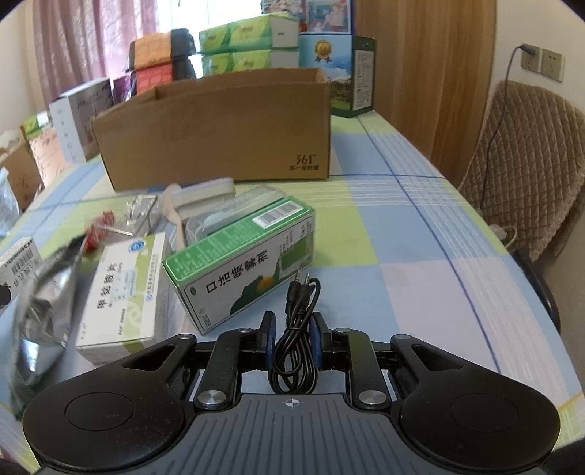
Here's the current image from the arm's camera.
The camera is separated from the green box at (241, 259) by 17.6 cm.
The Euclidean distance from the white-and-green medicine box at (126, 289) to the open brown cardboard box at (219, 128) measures 21.7 cm.
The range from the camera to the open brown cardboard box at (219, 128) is 30.1 cm.
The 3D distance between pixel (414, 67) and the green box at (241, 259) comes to 80.5 cm.
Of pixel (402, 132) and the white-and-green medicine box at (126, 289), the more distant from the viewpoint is pixel (402, 132).
